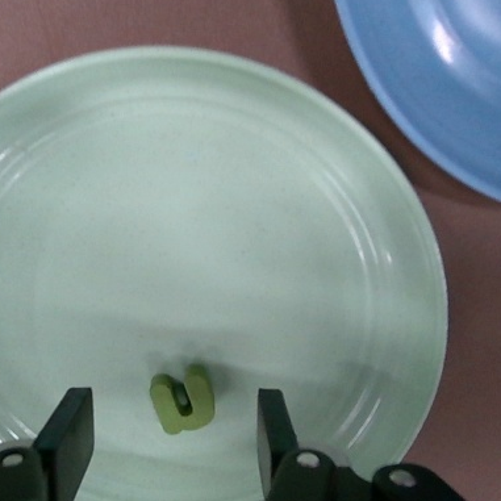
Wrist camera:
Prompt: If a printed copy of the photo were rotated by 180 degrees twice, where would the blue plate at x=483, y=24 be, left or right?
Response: right

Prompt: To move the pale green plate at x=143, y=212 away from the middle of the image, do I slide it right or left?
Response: left

